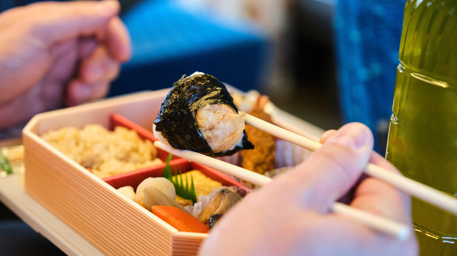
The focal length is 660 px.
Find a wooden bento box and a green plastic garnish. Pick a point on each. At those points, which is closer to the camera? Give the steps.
Wooden bento box: at (100, 194), depth ≈ 41.3 cm
Green plastic garnish: at (180, 182), depth ≈ 46.6 cm
Comparison: 41.3 < 46.6
Closer to the camera: wooden bento box
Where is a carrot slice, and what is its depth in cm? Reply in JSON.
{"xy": [179, 219], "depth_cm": 38.5}
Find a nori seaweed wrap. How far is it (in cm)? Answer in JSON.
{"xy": [188, 116], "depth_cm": 38.2}
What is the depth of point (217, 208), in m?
0.407
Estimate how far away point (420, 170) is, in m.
0.378
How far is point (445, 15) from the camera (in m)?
0.354
